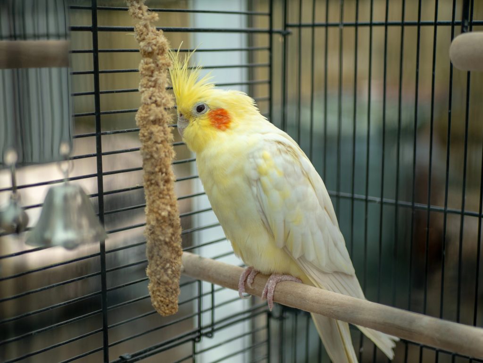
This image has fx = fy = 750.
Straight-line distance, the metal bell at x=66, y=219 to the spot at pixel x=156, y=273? about 92 mm
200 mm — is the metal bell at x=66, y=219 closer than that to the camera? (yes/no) no
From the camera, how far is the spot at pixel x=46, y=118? about 367 mm
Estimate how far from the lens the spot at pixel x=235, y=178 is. about 473 mm
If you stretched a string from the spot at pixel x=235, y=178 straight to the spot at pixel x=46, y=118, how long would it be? about 143 mm
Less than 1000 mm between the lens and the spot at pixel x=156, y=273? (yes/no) yes
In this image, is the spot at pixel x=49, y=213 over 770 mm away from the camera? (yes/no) no
